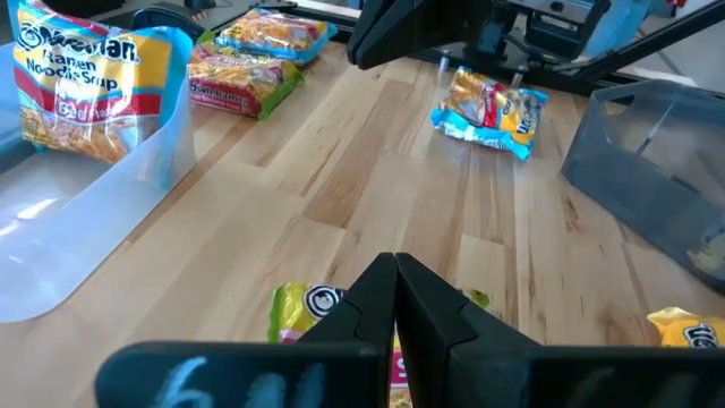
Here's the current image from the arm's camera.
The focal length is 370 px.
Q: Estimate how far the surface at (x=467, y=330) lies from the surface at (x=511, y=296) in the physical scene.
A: 8 in
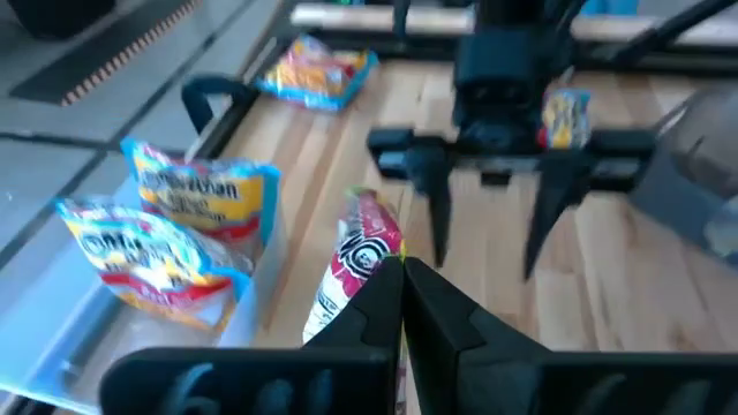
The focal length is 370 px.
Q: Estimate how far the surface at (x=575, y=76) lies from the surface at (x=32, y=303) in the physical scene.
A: 26 in
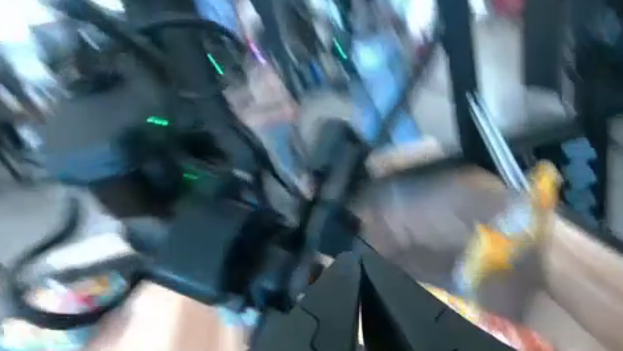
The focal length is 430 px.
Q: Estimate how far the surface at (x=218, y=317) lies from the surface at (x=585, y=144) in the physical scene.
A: 25 in
